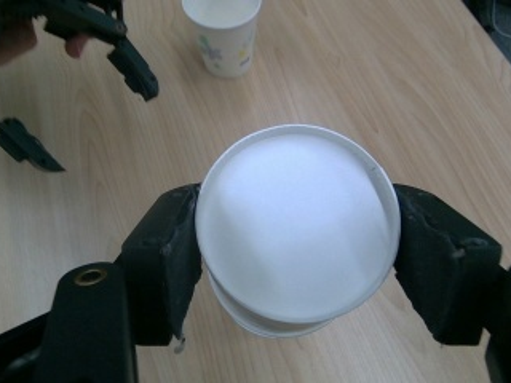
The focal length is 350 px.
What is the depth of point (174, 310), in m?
0.074
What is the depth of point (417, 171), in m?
0.347
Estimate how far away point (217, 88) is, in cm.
37.9
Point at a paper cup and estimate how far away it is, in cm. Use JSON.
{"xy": [297, 217], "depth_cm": 9.1}
